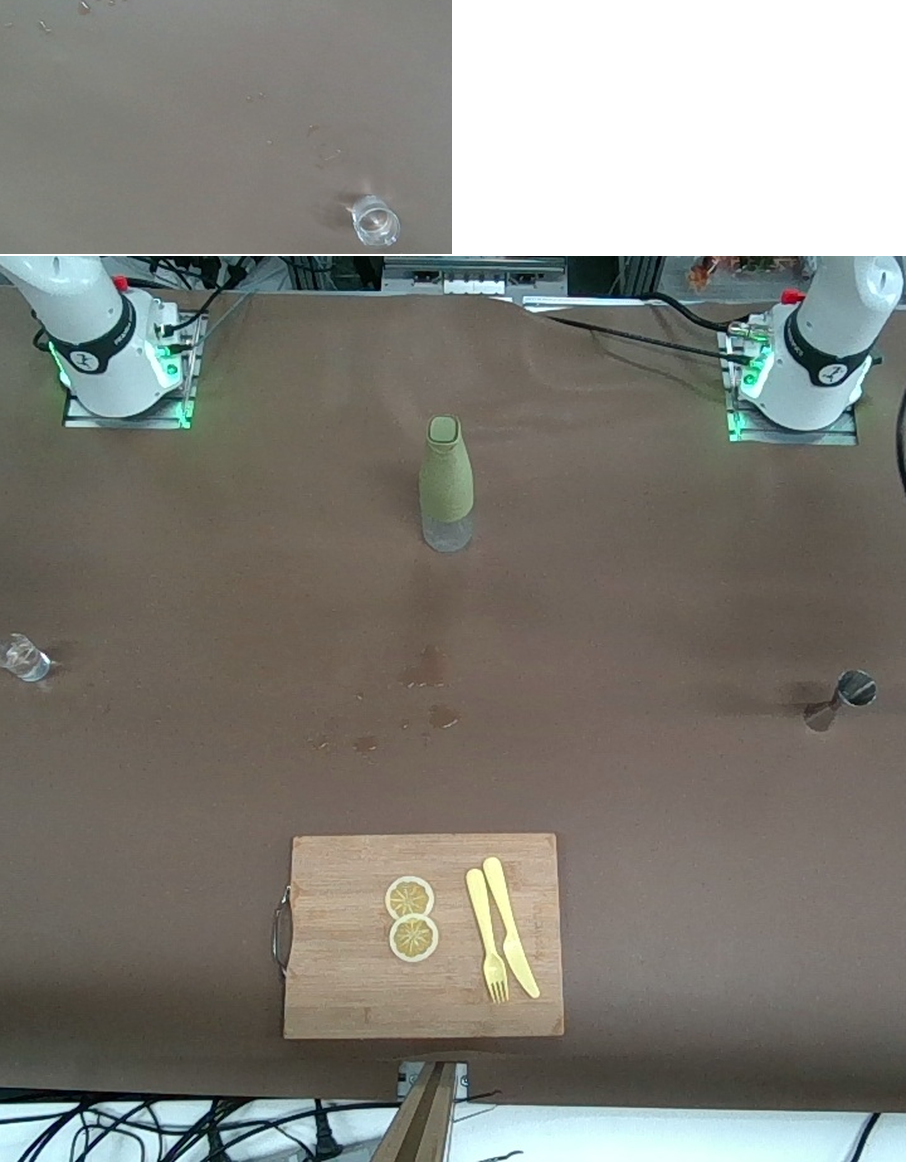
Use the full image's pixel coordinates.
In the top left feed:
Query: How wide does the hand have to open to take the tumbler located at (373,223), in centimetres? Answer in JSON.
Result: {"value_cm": 5.4}
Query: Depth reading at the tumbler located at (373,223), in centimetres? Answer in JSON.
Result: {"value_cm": 61.9}
